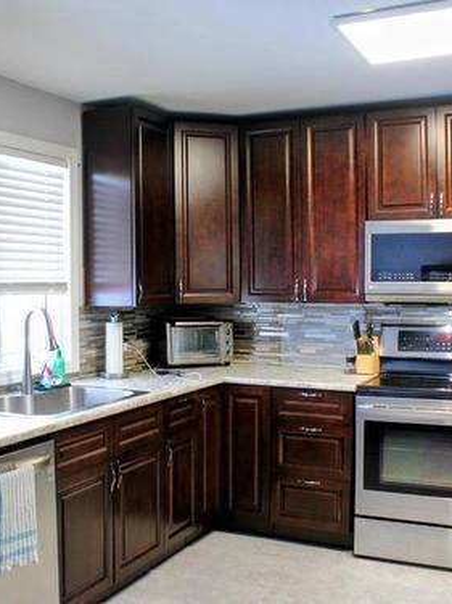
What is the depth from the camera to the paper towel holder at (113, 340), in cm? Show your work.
Edges: (114, 311), (114, 378)
True size across the view: about 34.7 cm
Size in the image = 378 - 311 = 67 px
Focal length: about 760 px
Depth = focal length * true size / size in the image = 760 * 34.7 / 67 = 393.6 cm
